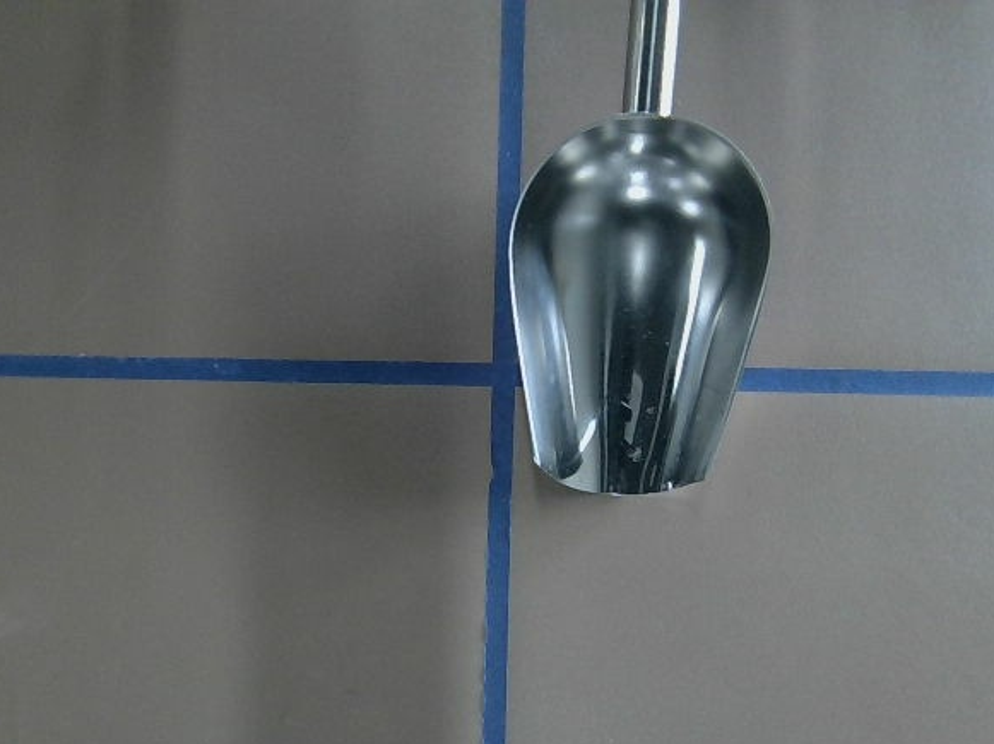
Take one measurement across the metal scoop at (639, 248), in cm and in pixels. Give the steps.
Real size ≈ 10.2 cm
Opposite edges: (508, 248), (769, 248)
Size in pixels = 769 - 508 = 261 px
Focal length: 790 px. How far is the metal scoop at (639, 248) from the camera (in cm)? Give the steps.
Distance from the camera = focal length * real size / size in pixels = 790 * 10.2 / 261 = 30.9 cm
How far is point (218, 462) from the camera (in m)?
0.353
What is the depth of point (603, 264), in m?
0.311
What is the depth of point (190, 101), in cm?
35.4
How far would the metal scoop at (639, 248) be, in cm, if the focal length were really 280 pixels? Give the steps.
Distance from the camera = focal length * real size / size in pixels = 280 * 10.2 / 261 = 10.9 cm
